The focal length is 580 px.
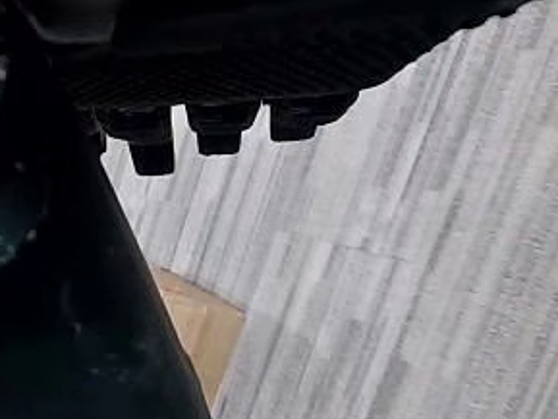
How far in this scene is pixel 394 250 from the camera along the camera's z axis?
33.81 inches

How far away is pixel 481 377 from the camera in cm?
71.2

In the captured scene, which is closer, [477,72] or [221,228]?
[477,72]

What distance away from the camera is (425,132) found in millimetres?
887

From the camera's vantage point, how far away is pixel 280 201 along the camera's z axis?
108.3 centimetres

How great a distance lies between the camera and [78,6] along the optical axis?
2.51 inches

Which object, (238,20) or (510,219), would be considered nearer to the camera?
(238,20)

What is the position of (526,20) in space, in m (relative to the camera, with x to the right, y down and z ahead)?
(0.285, -0.218, 0.824)

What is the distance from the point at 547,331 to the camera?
2.222ft

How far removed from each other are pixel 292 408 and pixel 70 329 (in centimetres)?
89.7

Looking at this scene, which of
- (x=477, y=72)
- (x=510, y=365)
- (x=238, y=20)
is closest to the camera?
(x=238, y=20)

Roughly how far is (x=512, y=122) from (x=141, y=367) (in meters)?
0.786

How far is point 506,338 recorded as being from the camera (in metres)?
0.705

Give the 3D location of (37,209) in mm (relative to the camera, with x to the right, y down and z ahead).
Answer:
(-25, 0, 57)

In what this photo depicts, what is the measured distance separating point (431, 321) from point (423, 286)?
0.157 ft

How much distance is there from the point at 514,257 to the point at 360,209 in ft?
0.835

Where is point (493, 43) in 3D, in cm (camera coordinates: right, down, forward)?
(25.8, -19.9, 84.9)

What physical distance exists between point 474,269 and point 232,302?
47.2 cm

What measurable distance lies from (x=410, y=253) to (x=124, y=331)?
2.612ft

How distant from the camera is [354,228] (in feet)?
3.042

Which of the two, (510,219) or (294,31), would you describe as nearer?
(294,31)

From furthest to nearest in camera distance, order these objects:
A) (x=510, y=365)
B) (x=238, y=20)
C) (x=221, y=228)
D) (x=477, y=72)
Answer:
(x=221, y=228) → (x=477, y=72) → (x=510, y=365) → (x=238, y=20)

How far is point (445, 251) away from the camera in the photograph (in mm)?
801
